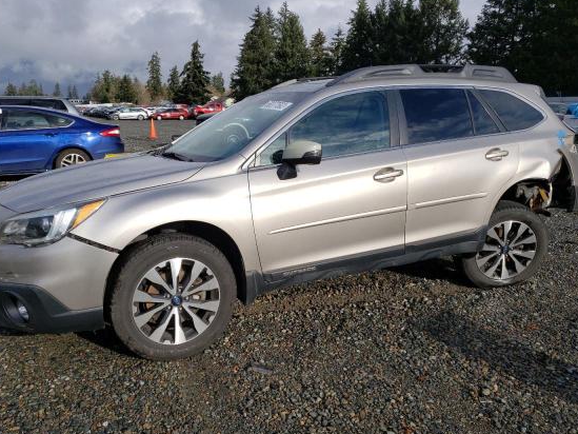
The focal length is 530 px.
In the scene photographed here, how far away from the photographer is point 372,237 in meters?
3.83

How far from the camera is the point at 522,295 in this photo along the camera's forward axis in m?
4.41

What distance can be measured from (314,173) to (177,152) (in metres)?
1.23

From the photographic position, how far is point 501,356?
11.1 feet

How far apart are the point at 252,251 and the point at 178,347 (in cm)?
75

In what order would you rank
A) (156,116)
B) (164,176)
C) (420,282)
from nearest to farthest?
(164,176) → (420,282) → (156,116)

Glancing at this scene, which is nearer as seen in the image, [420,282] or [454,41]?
[420,282]

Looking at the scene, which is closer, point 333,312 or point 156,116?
point 333,312

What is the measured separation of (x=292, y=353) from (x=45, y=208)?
1.76 meters

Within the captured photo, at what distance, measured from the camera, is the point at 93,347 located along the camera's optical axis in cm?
346

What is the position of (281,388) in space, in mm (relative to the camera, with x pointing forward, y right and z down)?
(3030, -43, 973)

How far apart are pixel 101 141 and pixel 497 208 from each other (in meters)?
7.57

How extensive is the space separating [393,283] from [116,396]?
2551mm

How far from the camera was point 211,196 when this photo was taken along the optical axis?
3.28m

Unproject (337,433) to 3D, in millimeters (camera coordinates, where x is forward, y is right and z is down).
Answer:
(2637, 238, 1066)

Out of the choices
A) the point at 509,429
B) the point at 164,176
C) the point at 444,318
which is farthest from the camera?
the point at 444,318

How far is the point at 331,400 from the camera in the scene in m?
2.90

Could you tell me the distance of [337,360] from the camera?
3320 millimetres

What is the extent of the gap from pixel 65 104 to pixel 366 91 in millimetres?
9505

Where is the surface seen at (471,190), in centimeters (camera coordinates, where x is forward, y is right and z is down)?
(415, 141, -21)

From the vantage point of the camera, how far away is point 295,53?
58003 mm

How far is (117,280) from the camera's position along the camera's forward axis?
3080 millimetres

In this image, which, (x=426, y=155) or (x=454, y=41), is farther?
(x=454, y=41)
